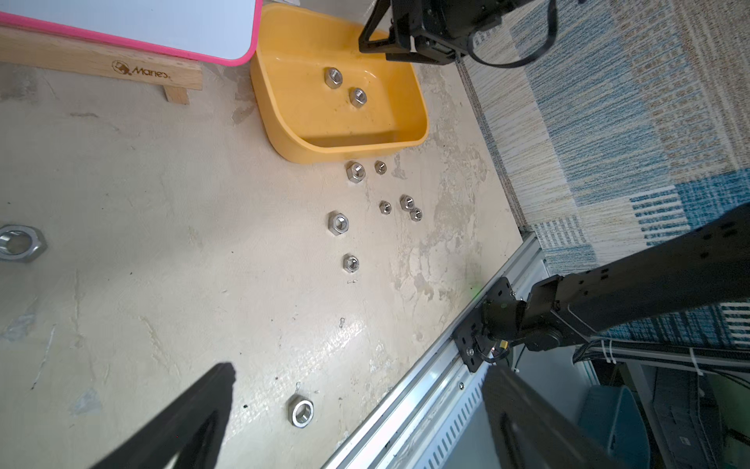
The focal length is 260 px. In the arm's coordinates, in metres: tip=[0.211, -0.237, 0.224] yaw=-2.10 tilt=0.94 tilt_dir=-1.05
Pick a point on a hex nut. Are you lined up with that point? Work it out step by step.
Hex nut: at (355, 171)
Where the gripper would land if lowered straight down: (244, 337)
Offset right in the image ≈ 0.122 m
Offset up in the image ≈ 0.205 m
Image right, in the arm's axes = (cos(yaw), sin(yaw)) = (cos(-2.10), sin(-2.10)) = (-0.505, -0.863)
Image up, in the arm's axes = (-sin(yaw), cos(yaw)) = (0.863, -0.505)
Move = offset right · image right + offset up · image up = 0.122 · (-0.505, -0.863) + 0.205 · (0.863, -0.505) = (0.115, -0.209) m
Goal = tip + move = (0.211, -0.237) + (0.115, -0.209) = (0.326, -0.446) m
Distance to move = √(0.115² + (-0.209)²) = 0.239 m
Lined up (within 0.02 m)? 0.239 ≥ 0.02, so no
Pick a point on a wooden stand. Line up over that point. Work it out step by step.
Wooden stand: at (173, 75)
Where the gripper would land if lowered straight down: (244, 337)
Offset right in the image ≈ -0.093 m
Offset up in the image ≈ 0.202 m
Image right, in the arm's axes = (cos(yaw), sin(yaw)) = (cos(-2.10), sin(-2.10)) = (-0.505, -0.863)
Image up, in the arm's axes = (-sin(yaw), cos(yaw)) = (0.863, -0.505)
Move = offset right · image right + offset up · image up = -0.093 · (-0.505, -0.863) + 0.202 · (0.863, -0.505) = (0.221, -0.022) m
Goal = tip + move = (0.211, -0.237) + (0.221, -0.022) = (0.432, -0.259) m
Distance to move = √(0.221² + (-0.022)²) = 0.222 m
Lined up to begin with (within 0.02 m)? 0.222 ≥ 0.02, so no
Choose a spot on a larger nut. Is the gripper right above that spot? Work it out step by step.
Larger nut: at (300, 404)
Where the gripper would land if lowered straight down: (244, 337)
Offset right in the image ≈ 0.061 m
Offset up in the image ≈ -0.062 m
Image right, in the arm's axes = (cos(yaw), sin(yaw)) = (cos(-2.10), sin(-2.10)) = (-0.505, -0.863)
Image up, in the arm's axes = (-sin(yaw), cos(yaw)) = (0.863, -0.505)
Move = offset right · image right + offset up · image up = 0.061 · (-0.505, -0.863) + (-0.062) · (0.863, -0.505) = (-0.084, -0.021) m
Goal = tip + move = (0.211, -0.237) + (-0.084, -0.021) = (0.127, -0.258) m
Distance to move = √((-0.084)² + (-0.021)²) = 0.087 m
Lined up (within 0.02 m)? 0.087 ≥ 0.02, so no
